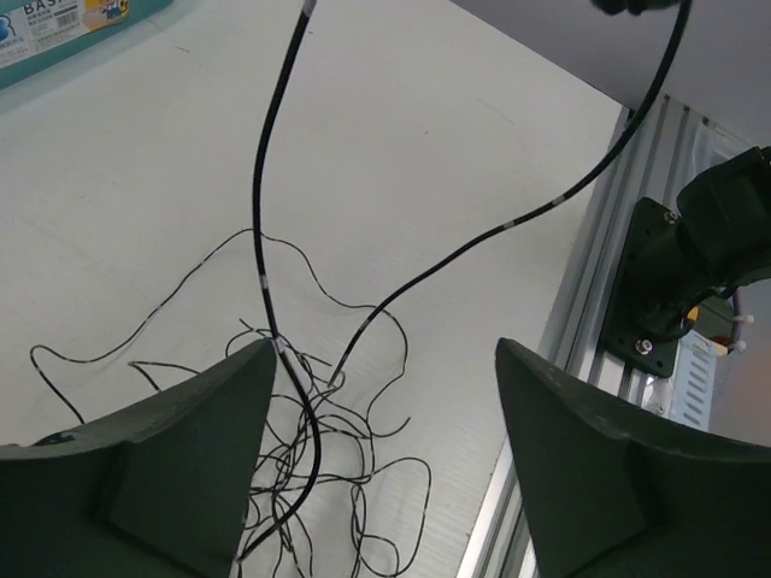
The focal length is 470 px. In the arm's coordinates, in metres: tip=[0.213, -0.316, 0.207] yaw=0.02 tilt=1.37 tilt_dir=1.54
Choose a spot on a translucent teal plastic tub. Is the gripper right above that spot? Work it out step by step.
Translucent teal plastic tub: at (41, 30)
Going straight down, the gripper lands at: (318, 451)
Offset right in the image ≈ -0.234 m
Offset up in the image ≈ 0.285 m
Image right, in the arm's axes = (cos(yaw), sin(yaw)) = (cos(0.02), sin(0.02)) = (1.000, 0.020)
Image up, in the arm's axes = (-sin(yaw), cos(yaw)) = (-0.020, 1.000)
Move = offset right × image right + offset up × image up = -0.234 × (1.000, 0.020) + 0.285 × (-0.020, 1.000) = (-0.240, 0.280) m
Goal = tip + move = (0.213, -0.316) + (-0.240, 0.280) = (-0.027, -0.036) m
Distance to move = √((-0.240)² + 0.280²) = 0.369 m
Lined up (within 0.02 m)? 0.369 ≥ 0.02, so no
